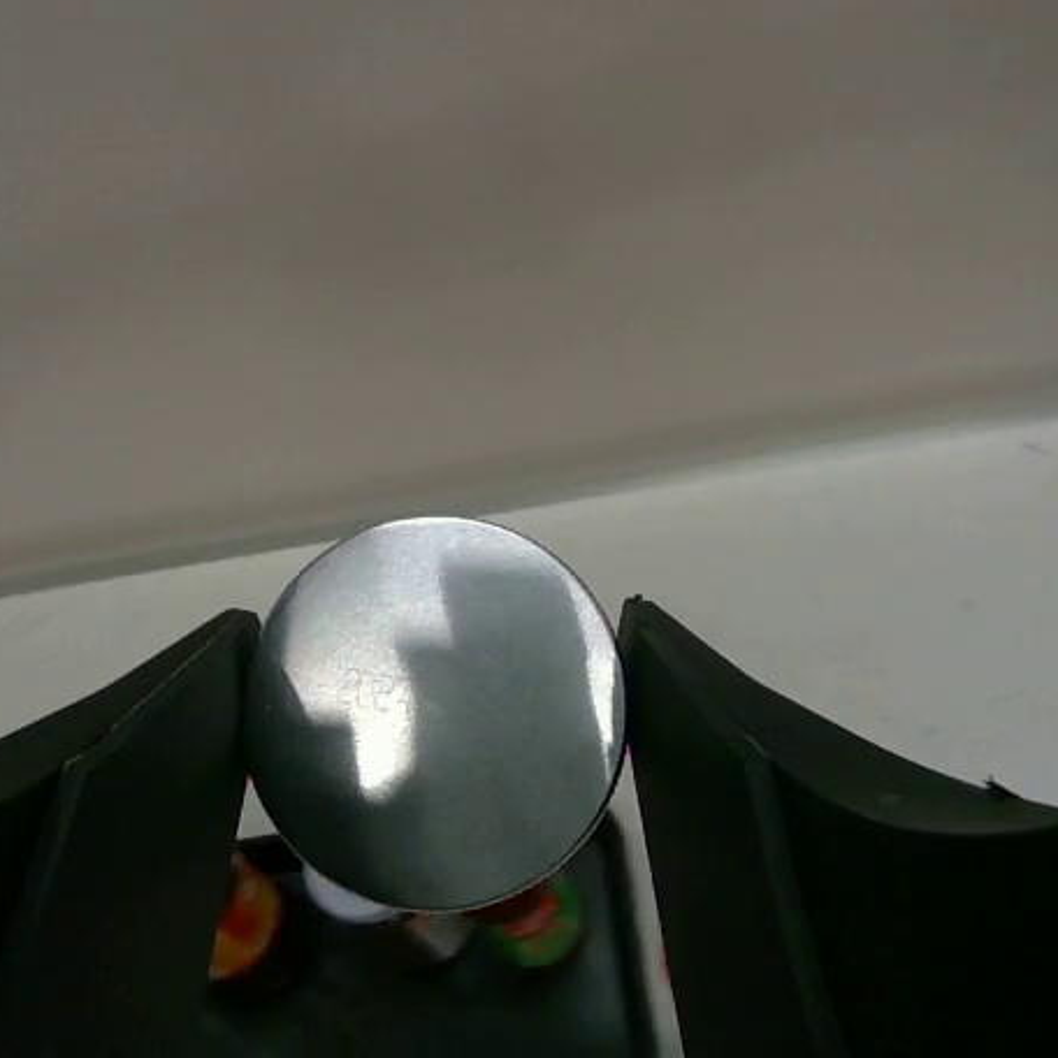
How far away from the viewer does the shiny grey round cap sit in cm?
roughly 13 cm
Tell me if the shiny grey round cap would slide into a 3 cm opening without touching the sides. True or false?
false
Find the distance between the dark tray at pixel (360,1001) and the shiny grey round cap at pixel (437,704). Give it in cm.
roughly 44 cm
